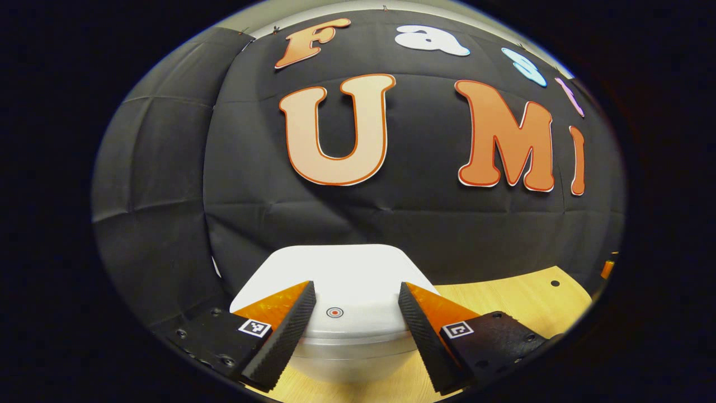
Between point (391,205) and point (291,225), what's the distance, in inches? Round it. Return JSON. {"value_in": 12}
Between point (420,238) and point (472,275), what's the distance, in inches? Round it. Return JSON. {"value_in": 11}
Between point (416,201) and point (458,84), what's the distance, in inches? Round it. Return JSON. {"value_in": 15}
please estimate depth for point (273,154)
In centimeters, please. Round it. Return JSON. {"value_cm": 49}
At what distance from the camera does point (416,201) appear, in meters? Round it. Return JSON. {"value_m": 0.43}
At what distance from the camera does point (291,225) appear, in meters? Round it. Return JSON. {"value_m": 0.53}
